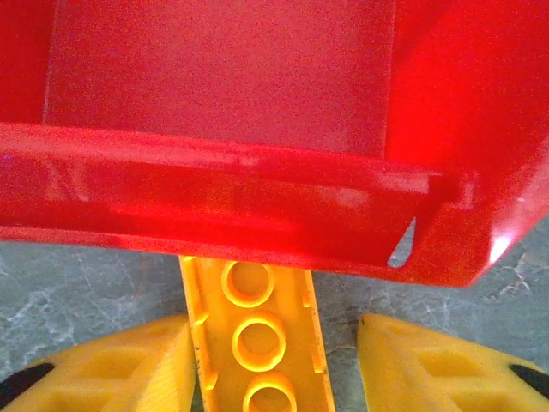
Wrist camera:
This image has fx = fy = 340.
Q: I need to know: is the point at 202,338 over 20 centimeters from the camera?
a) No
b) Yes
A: a)
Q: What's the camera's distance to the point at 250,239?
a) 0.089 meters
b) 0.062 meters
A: b)
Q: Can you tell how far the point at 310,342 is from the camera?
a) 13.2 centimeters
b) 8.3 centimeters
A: b)
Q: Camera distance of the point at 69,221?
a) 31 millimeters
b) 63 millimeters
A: b)
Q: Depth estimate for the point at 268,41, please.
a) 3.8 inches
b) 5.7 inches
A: a)
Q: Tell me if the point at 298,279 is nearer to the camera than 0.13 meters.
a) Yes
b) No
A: a)
